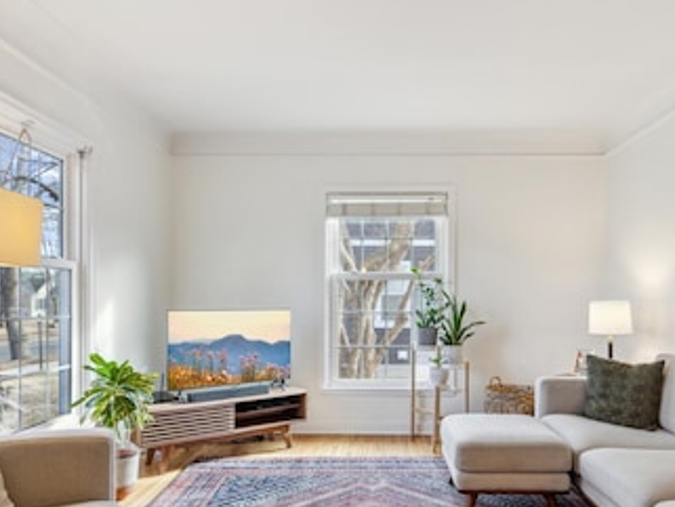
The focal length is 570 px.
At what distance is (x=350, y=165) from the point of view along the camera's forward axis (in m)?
4.82

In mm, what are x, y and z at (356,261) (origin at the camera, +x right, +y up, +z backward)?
(179, -92, -4863)

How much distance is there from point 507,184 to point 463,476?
2734 mm

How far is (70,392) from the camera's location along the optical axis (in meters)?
3.39

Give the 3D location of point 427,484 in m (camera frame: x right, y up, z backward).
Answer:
(0.56, -1.42, -3.32)

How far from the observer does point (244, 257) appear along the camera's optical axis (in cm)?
486

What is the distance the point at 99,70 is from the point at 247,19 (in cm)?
115

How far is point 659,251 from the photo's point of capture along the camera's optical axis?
3.72 metres

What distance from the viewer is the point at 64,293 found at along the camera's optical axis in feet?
11.3

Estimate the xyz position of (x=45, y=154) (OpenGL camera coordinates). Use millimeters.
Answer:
(-1617, 531, -3355)

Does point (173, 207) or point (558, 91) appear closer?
point (558, 91)

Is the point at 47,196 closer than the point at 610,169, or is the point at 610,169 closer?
the point at 47,196

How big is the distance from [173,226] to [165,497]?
2.33m

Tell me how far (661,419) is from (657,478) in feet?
3.40

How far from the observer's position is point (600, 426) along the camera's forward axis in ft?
9.69

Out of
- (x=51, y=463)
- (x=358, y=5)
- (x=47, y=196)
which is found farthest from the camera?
(x=47, y=196)

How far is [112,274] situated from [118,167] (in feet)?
2.38

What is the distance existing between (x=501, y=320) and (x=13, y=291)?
3440 millimetres

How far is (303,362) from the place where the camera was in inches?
187

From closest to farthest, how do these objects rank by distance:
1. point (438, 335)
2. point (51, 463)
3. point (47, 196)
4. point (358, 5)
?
1. point (51, 463)
2. point (358, 5)
3. point (47, 196)
4. point (438, 335)

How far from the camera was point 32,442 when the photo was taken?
76.7 inches

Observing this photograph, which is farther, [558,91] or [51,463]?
[558,91]

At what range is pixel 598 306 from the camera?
12.3ft
